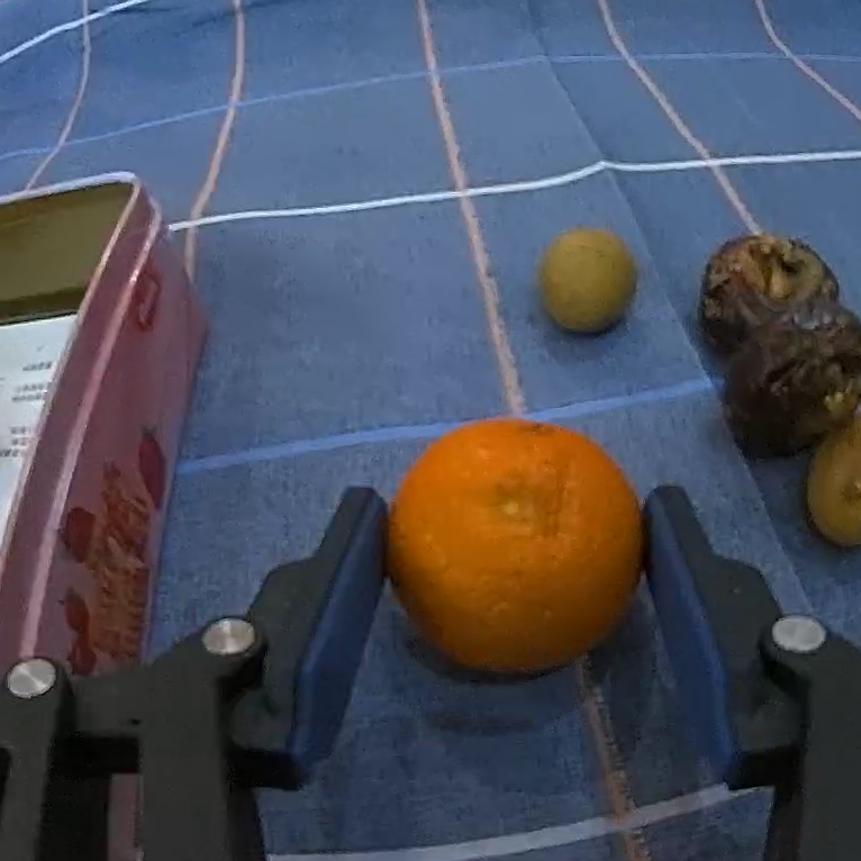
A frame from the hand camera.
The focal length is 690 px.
In the real world, how wide is the large round orange @ x=517, y=543? Give it in cm. Roughly is fine. Digits only.
Answer: 4
